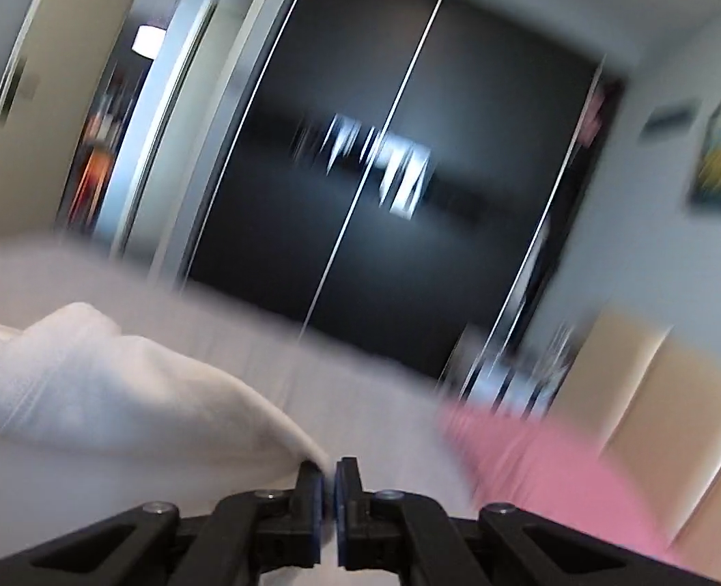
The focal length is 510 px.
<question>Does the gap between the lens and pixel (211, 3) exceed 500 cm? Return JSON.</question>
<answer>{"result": false}</answer>
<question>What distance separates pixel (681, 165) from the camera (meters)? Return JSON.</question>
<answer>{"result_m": 1.546}</answer>
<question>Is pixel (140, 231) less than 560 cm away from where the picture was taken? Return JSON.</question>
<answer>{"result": true}</answer>
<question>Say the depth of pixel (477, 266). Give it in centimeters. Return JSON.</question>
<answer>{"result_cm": 243.8}</answer>
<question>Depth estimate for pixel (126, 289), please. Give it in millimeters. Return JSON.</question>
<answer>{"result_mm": 1469}</answer>
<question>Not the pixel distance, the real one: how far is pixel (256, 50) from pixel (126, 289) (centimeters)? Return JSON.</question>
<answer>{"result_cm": 144.8}</answer>
